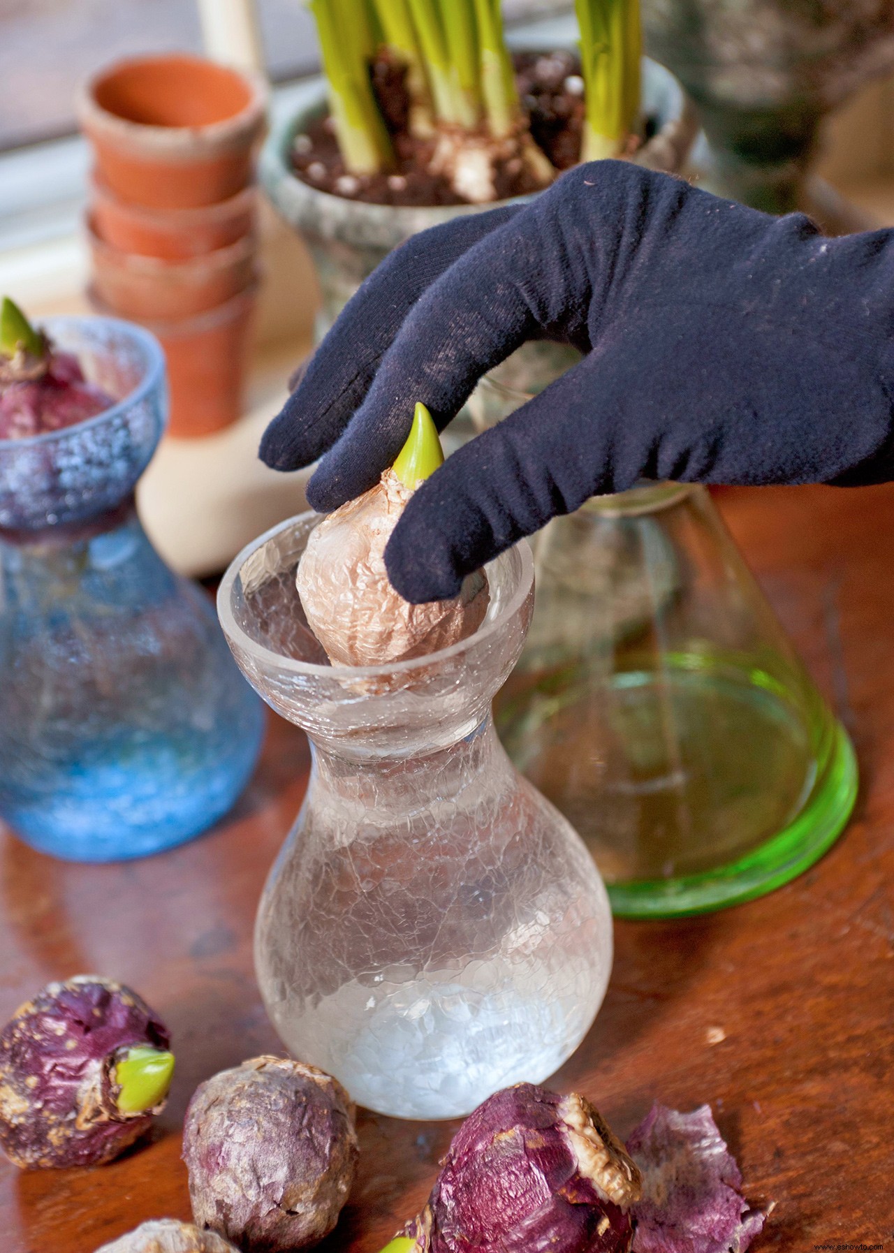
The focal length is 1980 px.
I need to know which of the green rimmed glass jar and the terracotta pot @ x=173, y=129 is farther from the camera. -> terracotta pot
How far into the scene is the stack of terracotta pots, counting from the camera (millimetres)? Number only. -> 801
How much further from the lens than the clear crackle glass forcing vase @ x=414, y=860 is the spot at pixel x=485, y=86 (millimetres)? Number only. -> 151
Tell me: the green sprout on bulb @ x=419, y=450 or the gray ceramic planter, which is nearer the camera? -> green sprout on bulb
the depth at the spot at pixel x=688, y=55 (millimetres)? Number only. -> 775
